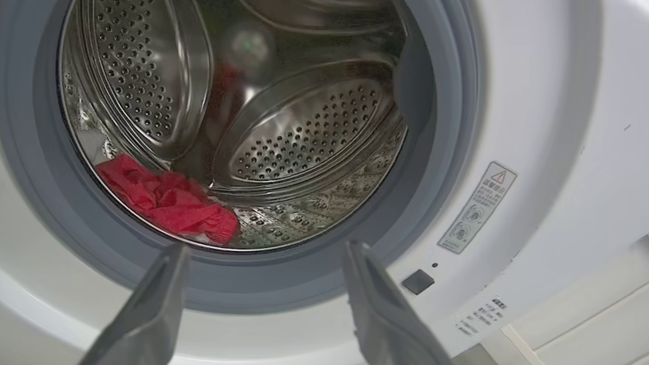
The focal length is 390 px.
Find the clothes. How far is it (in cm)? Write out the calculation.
Pixel: (164, 201)
Endpoints: (102, 163), (235, 235)
Size in the image = sqrt((235 - 102)**2 + (235 - 163)**2) = 151 px
Physical size ~ 17.4 cm
Distance = focal length * physical size / size in the image = 390 * 17.4 / 151 = 44.9 cm
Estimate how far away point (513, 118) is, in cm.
27.6
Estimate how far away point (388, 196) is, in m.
0.35
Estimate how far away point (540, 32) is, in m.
0.24
